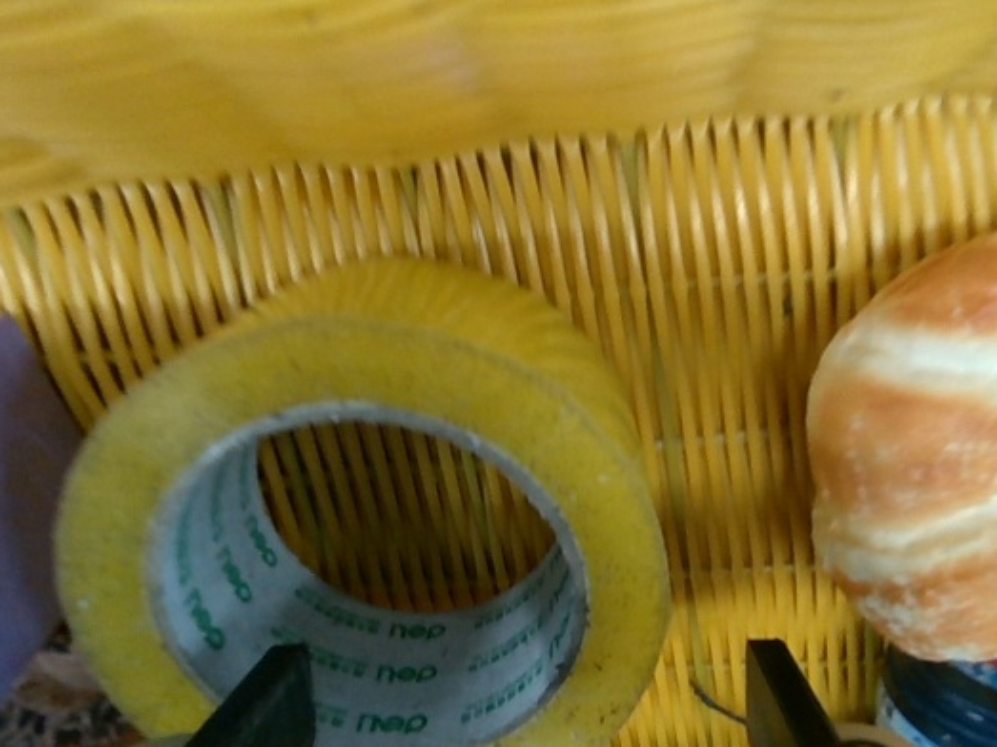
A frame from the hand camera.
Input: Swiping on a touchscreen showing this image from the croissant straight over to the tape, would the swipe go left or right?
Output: left
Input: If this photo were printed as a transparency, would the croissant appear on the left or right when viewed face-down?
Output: left
